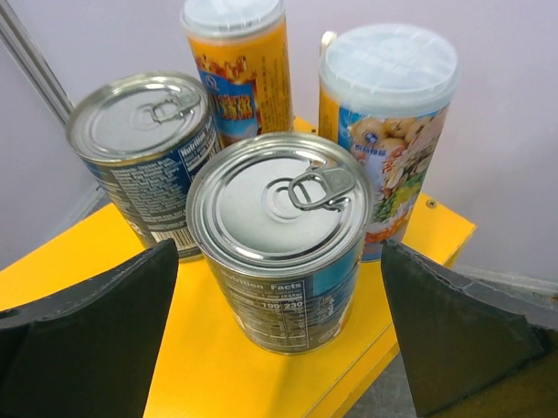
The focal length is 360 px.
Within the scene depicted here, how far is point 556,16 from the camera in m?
0.320

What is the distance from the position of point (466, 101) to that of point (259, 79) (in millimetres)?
290

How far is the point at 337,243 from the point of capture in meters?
0.150

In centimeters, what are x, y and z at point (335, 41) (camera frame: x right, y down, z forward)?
(2.9, -8.6, 18.1)

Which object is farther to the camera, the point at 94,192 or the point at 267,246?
the point at 94,192

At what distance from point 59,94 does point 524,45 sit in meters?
0.769

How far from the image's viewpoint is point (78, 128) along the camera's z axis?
0.211 meters

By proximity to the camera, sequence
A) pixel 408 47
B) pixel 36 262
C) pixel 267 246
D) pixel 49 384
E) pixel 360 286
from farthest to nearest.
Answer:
pixel 36 262 → pixel 360 286 → pixel 408 47 → pixel 267 246 → pixel 49 384

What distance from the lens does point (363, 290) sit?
249 mm

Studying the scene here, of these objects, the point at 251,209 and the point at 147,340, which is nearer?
the point at 147,340

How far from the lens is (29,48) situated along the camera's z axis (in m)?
0.631

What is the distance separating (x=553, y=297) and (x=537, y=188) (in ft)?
0.784

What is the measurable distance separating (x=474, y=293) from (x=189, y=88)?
0.199 m

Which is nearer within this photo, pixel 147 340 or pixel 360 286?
pixel 147 340

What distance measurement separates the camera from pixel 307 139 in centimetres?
18.5

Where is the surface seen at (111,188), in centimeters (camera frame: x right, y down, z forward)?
(-9.8, -1.2, 21.0)

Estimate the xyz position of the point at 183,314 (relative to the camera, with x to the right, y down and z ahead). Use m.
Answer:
(-0.067, 0.074, 0.250)

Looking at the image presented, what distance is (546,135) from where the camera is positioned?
15.93 inches

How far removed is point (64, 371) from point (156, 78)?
204 millimetres

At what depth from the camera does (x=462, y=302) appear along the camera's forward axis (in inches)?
3.30

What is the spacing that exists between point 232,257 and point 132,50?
1.740 feet

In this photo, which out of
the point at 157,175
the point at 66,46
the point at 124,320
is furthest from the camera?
the point at 66,46

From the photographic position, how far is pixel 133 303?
0.105 meters
